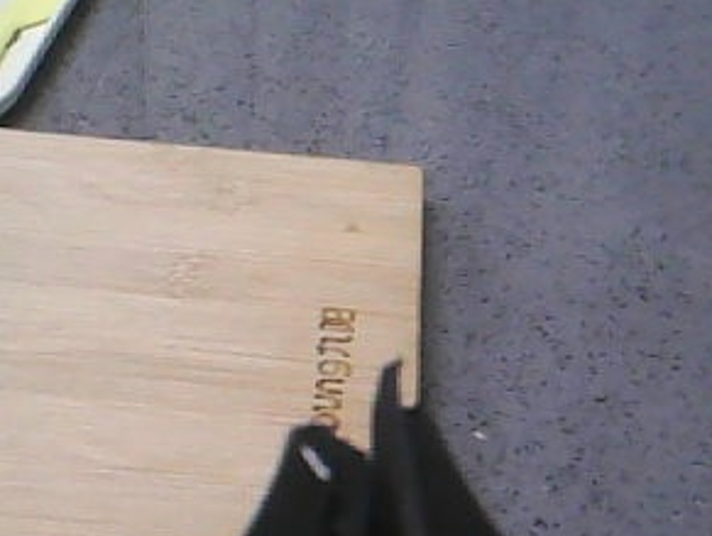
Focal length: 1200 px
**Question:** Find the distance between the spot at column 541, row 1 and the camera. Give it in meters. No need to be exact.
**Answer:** Approximately 0.59 meters

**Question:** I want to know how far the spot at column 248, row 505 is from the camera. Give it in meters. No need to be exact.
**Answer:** Approximately 0.29 meters

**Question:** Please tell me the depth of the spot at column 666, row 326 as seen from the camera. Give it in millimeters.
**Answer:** Approximately 387 millimeters

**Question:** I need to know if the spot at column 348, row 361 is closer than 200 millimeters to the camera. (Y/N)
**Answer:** N

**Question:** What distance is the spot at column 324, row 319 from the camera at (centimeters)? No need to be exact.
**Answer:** Approximately 35 centimeters

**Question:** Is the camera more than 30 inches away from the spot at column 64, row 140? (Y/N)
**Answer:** N

